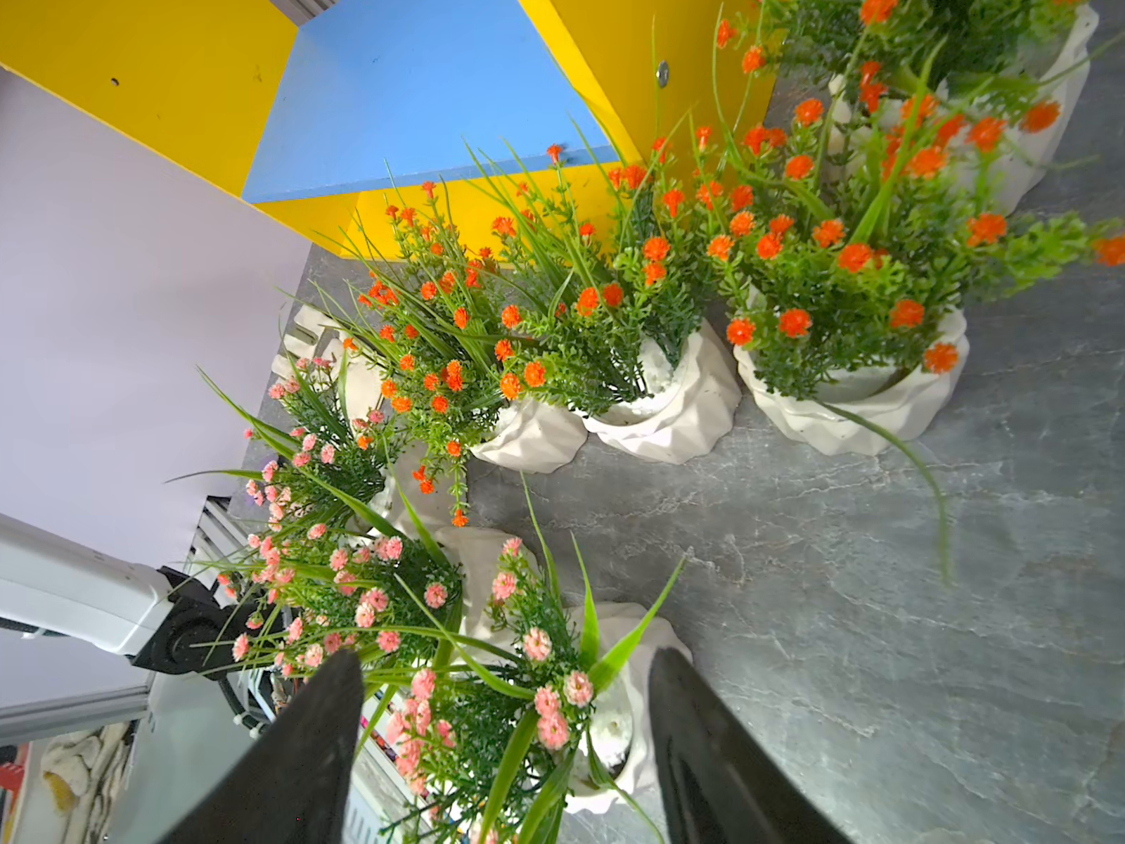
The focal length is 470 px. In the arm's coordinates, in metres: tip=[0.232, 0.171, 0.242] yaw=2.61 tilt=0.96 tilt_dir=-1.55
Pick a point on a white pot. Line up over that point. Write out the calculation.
White pot: at (902, 408)
Where the gripper would land: (747, 613)
Offset right in the picture: about 0.083 m
Offset up in the picture: about 0.081 m
Picture right, in the arm's axes = (cos(yaw), sin(yaw)) = (cos(2.61), sin(2.61)) = (-0.862, 0.507)
Picture up, in the arm's axes = (-sin(yaw), cos(yaw)) = (-0.507, -0.862)
Move = offset right * picture right + offset up * picture up = 0.083 * (-0.862, 0.507) + 0.081 * (-0.507, -0.862) = (-0.113, -0.028) m
Target = tip + move = (0.232, 0.171) + (-0.113, -0.028) = (0.119, 0.143) m
Length of the move = sqrt((-0.113)^2 + (-0.028)^2) = 0.116 m
Lined up already (within 0.02 m)? 0.116 >= 0.02, so no
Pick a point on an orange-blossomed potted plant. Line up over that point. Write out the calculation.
Orange-blossomed potted plant: at (616, 349)
Where the gripper would land: (747, 613)
Offset right in the picture: about -0.014 m
Offset up in the picture: about 0.109 m
Picture right, in the arm's axes = (cos(yaw), sin(yaw)) = (cos(2.61), sin(2.61)) = (-0.862, 0.507)
Picture up, in the arm's axes = (-sin(yaw), cos(yaw)) = (-0.507, -0.862)
Move = offset right * picture right + offset up * picture up = -0.014 * (-0.862, 0.507) + 0.109 * (-0.507, -0.862) = (-0.043, -0.101) m
Target = tip + move = (0.232, 0.171) + (-0.043, -0.101) = (0.189, 0.070) m
Length of the move = sqrt((-0.043)^2 + (-0.101)^2) = 0.110 m
Lined up already (within 0.02 m)? 0.110 >= 0.02, so no
